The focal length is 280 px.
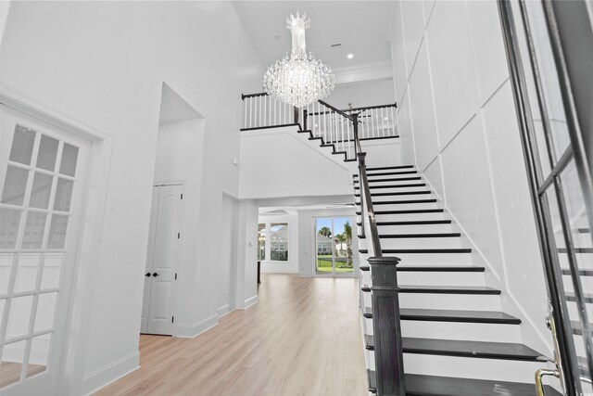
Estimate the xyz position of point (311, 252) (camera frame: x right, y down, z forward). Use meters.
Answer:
(0.67, 2.40, 12.38)

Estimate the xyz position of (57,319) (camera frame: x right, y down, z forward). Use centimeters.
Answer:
(-205, 104, 243)

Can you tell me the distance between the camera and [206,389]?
2.60m

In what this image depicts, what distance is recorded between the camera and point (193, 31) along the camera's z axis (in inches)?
180

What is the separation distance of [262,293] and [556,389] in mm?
7196

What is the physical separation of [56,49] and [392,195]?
4.35 meters

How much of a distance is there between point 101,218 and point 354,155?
5.24 meters

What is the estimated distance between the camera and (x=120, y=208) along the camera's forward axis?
292 cm

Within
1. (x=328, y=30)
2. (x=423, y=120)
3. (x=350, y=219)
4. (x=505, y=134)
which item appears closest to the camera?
(x=505, y=134)

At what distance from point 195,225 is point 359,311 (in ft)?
10.9

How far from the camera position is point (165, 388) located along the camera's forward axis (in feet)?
8.63

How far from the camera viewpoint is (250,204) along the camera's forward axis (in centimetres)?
675

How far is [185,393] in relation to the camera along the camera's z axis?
8.27 ft

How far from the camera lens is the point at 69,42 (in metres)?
2.41

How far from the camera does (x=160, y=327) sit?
169 inches

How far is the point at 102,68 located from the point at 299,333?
4.06m

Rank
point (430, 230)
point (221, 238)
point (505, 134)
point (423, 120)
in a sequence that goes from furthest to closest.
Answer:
1. point (221, 238)
2. point (423, 120)
3. point (430, 230)
4. point (505, 134)

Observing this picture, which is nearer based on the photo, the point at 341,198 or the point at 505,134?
the point at 505,134

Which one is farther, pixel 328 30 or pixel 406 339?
pixel 328 30

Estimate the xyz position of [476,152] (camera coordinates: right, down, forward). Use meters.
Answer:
(1.75, -0.44, 2.73)

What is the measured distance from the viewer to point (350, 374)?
9.26 ft

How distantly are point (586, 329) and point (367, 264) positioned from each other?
2537 mm

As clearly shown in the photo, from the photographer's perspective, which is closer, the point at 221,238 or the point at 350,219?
the point at 221,238
